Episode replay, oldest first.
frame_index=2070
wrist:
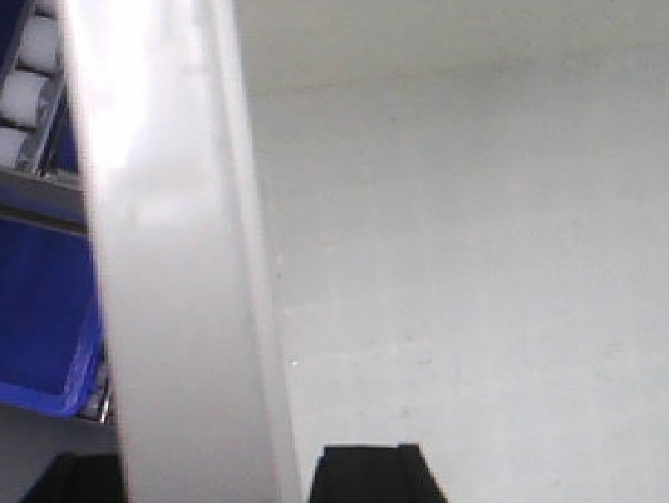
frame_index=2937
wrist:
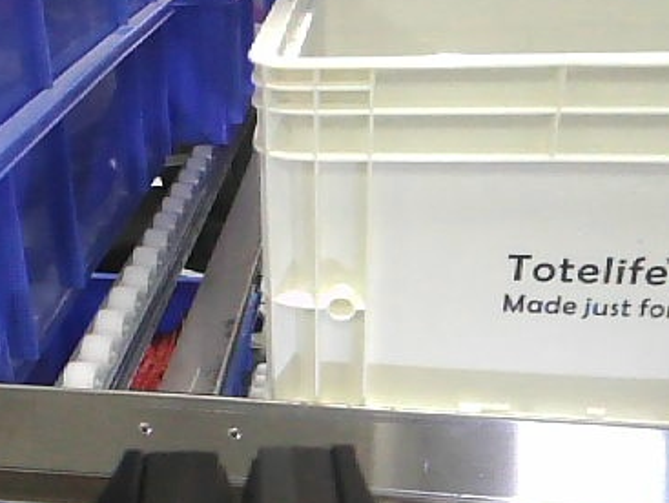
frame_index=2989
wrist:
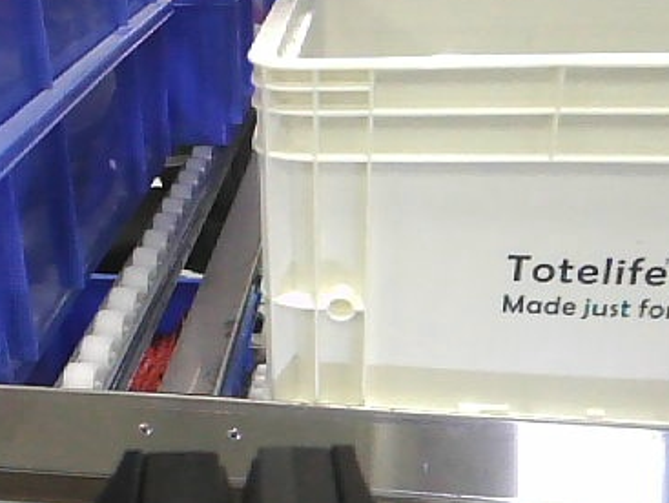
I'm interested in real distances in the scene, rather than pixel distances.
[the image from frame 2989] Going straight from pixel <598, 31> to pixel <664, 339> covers 0.303 meters.
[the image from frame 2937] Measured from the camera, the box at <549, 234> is 0.451 meters away.
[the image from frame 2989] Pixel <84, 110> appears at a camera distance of 0.667 meters.
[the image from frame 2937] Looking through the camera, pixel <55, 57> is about 0.607 meters away.
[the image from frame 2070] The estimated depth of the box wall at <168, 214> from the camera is 0.074 meters.
